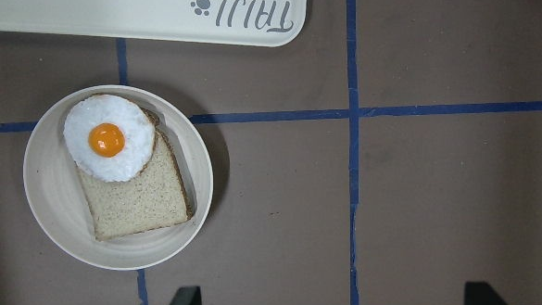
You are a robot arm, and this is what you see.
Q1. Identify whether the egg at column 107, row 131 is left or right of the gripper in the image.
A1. left

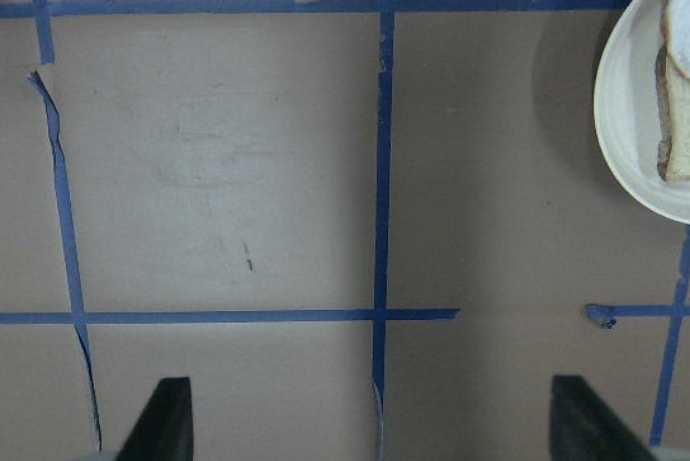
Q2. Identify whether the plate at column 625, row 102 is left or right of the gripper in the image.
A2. right

